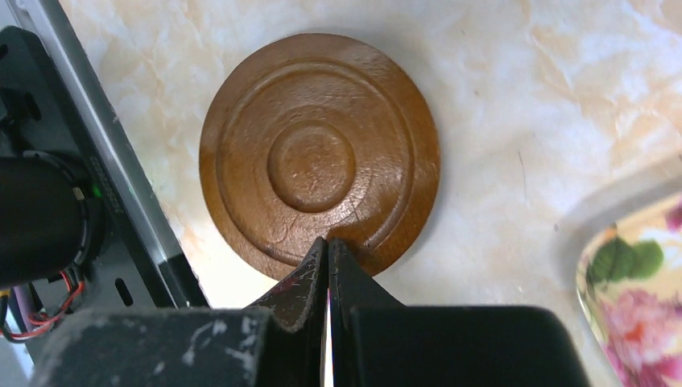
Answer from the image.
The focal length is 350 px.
Is it point (228, 281) or point (522, 201) that's farther from the camera?
[A] point (228, 281) [B] point (522, 201)
Answer: A
Compute the depth of point (433, 230) in camera coordinates.
[A] 15.0 cm [B] 29.4 cm
Answer: A
Please compute the straight-line distance between point (452, 178) and point (22, 106).
[A] 15.9 cm [B] 32.5 cm [C] 22.8 cm [D] 11.2 cm
Answer: C
I'd like the distance from the camera to point (158, 77).
[A] 17.7 cm [B] 32.4 cm [C] 59.3 cm [D] 9.7 cm
Answer: A
Straight-line distance, point (615, 368) to point (228, 281)?
[A] 16.7 cm [B] 5.7 cm [C] 9.8 cm
Answer: A
Give the range difference of point (22, 106) relative to point (452, 178).
[A] 2.1 cm [B] 16.2 cm [C] 4.1 cm [D] 8.2 cm
Answer: C
Guess how far point (615, 368) is from the lens.
[A] 12.6 cm [B] 7.6 cm
Answer: A
Give the 3D distance separating point (433, 230) and point (158, 77).
[A] 8.6 cm [B] 4.7 cm [C] 15.5 cm
Answer: C
